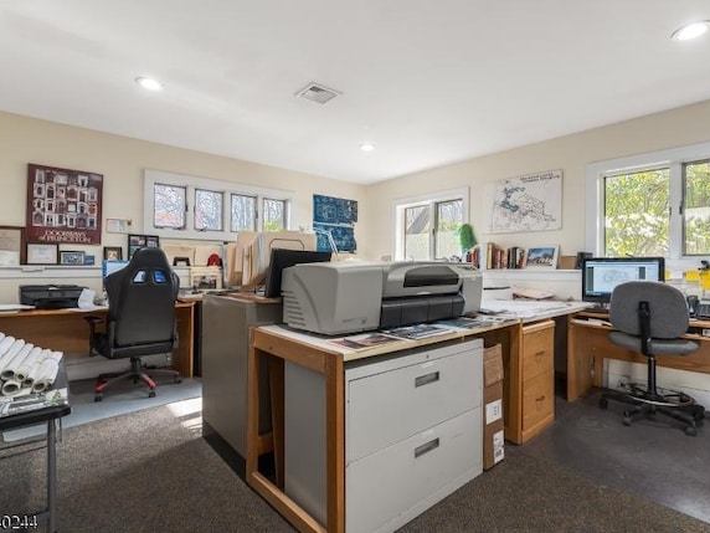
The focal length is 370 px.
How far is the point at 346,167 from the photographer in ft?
15.6

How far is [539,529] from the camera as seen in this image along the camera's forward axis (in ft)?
4.79

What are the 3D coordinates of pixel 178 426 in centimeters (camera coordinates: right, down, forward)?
(-115, 105, 247)

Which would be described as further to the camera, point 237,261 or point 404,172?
point 404,172

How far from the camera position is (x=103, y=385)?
2.99 m

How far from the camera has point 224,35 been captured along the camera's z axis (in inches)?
82.8

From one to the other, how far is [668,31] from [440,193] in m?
2.75

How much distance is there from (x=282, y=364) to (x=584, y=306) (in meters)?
2.49

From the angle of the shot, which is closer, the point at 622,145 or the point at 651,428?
the point at 651,428

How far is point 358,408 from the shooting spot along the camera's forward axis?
1.31 metres

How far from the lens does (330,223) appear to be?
5.30m

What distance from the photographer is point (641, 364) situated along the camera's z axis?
296 cm

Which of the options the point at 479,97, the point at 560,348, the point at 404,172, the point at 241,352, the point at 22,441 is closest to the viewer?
the point at 241,352

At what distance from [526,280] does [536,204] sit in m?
0.77

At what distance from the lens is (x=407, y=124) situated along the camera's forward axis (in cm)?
334

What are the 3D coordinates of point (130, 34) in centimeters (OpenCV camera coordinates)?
(-125, -129, 211)

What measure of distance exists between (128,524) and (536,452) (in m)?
2.01

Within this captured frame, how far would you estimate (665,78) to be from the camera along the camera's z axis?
243 centimetres

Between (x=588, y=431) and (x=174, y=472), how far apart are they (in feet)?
8.03

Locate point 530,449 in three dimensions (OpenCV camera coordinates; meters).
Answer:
(1.01, 1.05, 2.10)

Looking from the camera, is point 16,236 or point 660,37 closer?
point 660,37

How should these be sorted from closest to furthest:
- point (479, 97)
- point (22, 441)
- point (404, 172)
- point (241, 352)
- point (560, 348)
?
point (241, 352) < point (22, 441) < point (479, 97) < point (560, 348) < point (404, 172)

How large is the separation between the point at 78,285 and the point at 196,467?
248 centimetres
